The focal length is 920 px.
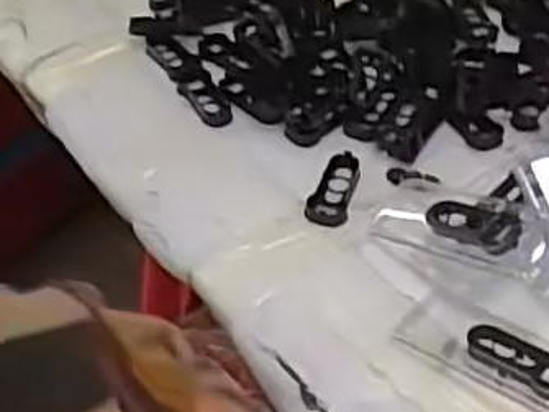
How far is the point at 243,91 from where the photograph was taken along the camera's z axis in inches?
22.41

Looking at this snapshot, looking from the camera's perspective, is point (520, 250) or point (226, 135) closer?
point (520, 250)

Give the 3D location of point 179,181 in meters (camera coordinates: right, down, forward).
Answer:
(-0.054, -0.014, 0.528)

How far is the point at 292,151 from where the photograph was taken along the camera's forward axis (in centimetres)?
53.7

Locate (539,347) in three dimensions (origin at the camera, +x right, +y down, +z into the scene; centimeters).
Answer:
(12.1, 6.4, 41.2)

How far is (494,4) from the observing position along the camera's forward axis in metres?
0.64

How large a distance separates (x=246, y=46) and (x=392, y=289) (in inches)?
8.66

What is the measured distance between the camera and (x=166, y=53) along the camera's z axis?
23.82 inches

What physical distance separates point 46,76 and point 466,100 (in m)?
0.28

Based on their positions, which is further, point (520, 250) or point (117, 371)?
point (520, 250)

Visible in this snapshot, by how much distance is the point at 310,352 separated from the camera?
1.405 ft

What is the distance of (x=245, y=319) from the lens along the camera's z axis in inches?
17.87

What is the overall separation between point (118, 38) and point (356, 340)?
11.60 inches

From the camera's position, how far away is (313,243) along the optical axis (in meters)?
0.48

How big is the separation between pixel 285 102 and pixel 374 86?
2.16 inches

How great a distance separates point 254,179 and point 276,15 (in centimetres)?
13.8

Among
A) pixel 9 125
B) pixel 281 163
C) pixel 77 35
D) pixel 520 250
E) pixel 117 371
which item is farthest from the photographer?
pixel 9 125

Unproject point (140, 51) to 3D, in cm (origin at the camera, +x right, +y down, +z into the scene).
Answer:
(-8.9, -10.2, 61.6)

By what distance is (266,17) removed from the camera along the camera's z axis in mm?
609

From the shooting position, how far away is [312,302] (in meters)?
0.45

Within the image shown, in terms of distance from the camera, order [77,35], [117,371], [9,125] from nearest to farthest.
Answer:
[117,371] → [77,35] → [9,125]

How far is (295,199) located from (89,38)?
21.4 cm

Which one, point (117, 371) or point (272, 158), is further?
point (272, 158)
